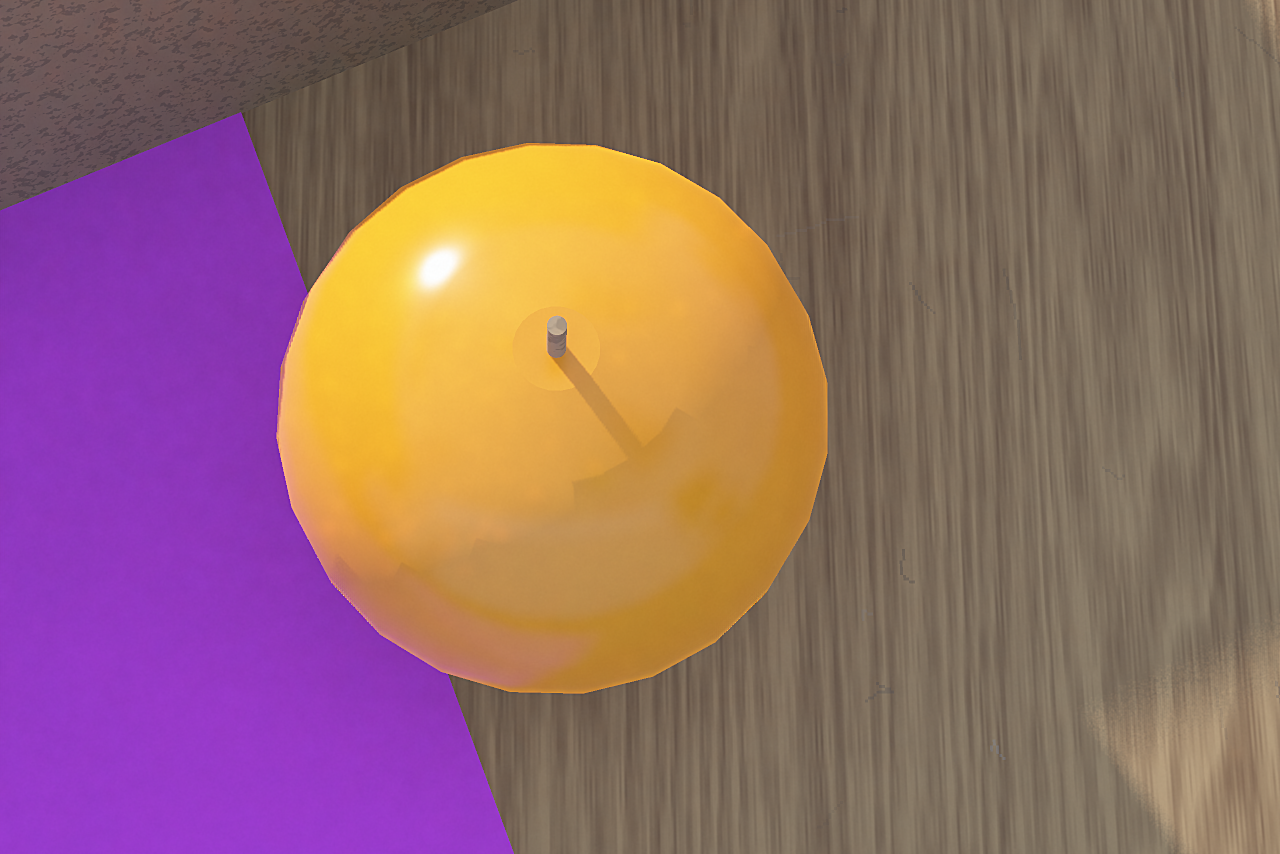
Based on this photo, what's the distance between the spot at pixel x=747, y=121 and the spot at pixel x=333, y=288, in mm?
98 mm
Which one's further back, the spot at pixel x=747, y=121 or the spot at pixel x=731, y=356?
The spot at pixel x=747, y=121
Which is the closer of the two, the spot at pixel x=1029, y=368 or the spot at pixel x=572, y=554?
The spot at pixel x=572, y=554
